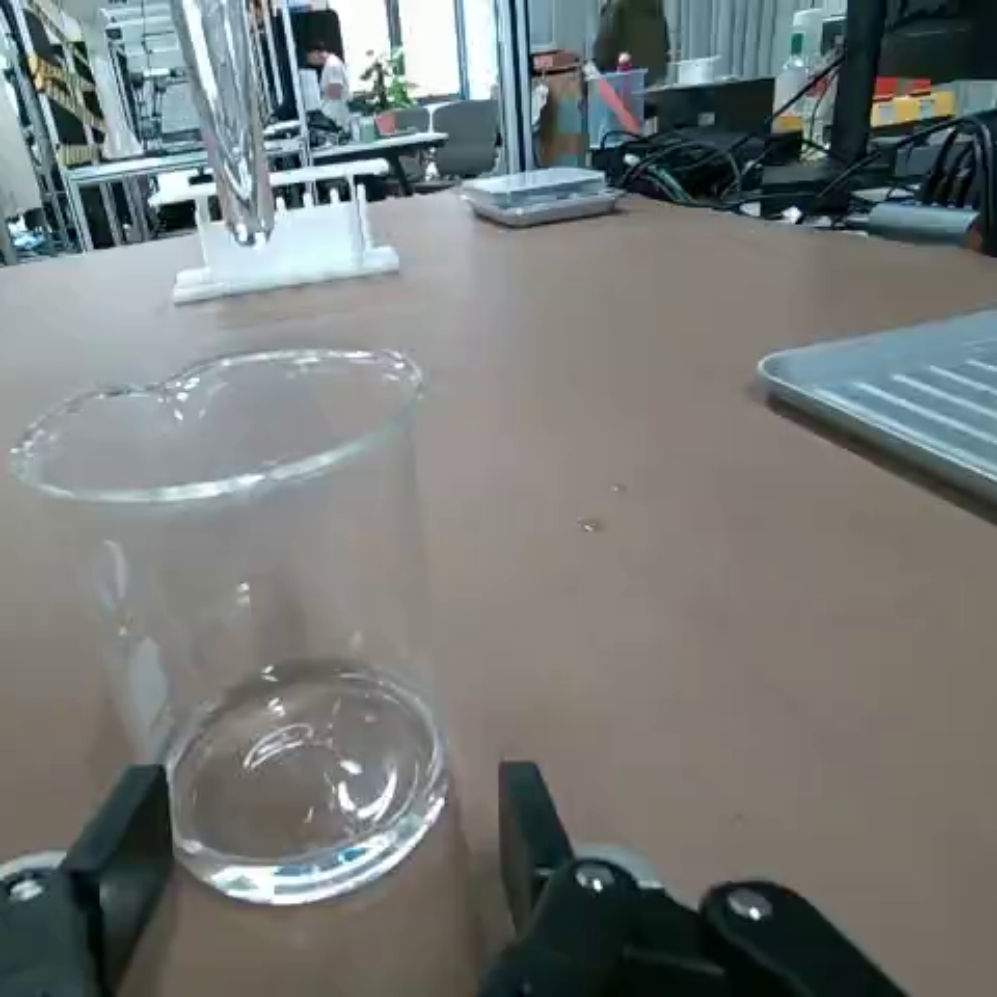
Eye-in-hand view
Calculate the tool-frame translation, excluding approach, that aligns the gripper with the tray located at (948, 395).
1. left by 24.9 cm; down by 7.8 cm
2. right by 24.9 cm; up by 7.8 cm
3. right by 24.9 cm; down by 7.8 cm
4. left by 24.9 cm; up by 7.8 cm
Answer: 2
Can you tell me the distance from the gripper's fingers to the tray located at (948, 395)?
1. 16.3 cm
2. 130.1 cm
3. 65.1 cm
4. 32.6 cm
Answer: 4
